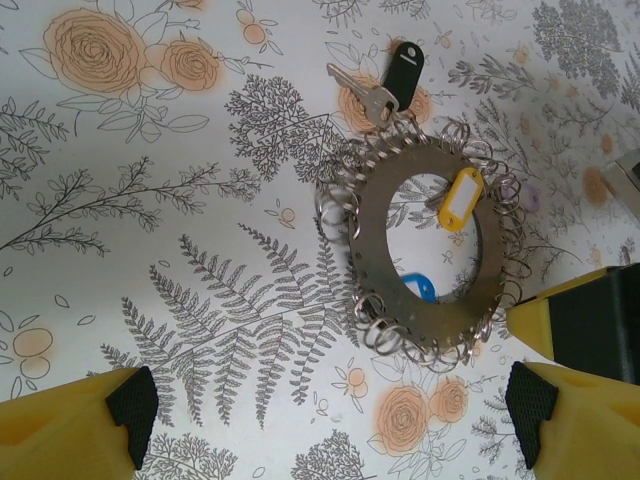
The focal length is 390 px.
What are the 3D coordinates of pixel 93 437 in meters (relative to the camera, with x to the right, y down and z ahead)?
(-0.042, 0.036, 0.071)

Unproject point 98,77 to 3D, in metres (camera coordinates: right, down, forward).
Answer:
(-0.103, -0.074, 0.176)

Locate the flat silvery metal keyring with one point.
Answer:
(372, 235)

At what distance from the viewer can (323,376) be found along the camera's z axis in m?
0.213

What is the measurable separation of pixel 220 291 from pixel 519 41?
327 mm

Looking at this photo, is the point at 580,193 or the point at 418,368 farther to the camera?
the point at 580,193

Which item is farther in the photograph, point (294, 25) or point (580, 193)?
point (580, 193)

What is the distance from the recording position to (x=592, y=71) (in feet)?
1.267

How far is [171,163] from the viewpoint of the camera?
187 millimetres

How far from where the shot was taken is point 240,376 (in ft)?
0.629

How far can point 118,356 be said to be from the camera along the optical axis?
16.8 centimetres

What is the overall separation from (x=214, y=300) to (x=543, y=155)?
29.8 centimetres

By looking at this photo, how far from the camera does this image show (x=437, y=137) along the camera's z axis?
0.273 m

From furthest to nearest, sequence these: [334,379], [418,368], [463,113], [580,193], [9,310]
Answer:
[580,193] → [463,113] → [418,368] → [334,379] → [9,310]

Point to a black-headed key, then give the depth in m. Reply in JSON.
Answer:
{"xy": [404, 68], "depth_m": 0.252}

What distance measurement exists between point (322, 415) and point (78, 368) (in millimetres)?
120

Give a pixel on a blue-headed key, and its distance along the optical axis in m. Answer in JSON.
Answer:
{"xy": [422, 286], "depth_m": 0.251}

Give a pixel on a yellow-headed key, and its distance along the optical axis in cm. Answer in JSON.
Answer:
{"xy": [460, 197], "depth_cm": 26.8}

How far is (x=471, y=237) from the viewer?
0.914 ft

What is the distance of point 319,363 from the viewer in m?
0.212

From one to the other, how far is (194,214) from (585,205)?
0.345 meters
